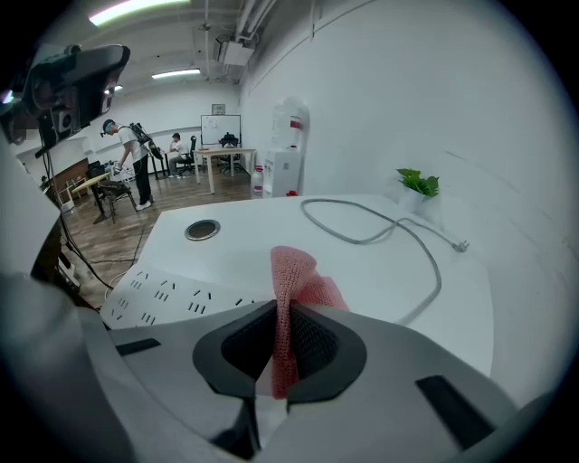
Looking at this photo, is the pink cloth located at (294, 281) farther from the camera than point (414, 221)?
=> No.
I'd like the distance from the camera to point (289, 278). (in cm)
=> It's 11.0 centimetres away.
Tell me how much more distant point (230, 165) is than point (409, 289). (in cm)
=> Just about 328.5 centimetres.
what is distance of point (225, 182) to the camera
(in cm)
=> 294.0 centimetres, roughly.
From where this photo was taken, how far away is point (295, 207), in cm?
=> It's 35.6 centimetres away.
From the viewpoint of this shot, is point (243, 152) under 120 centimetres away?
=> No.
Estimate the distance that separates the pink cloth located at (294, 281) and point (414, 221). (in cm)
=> Looks like 56.6 centimetres.
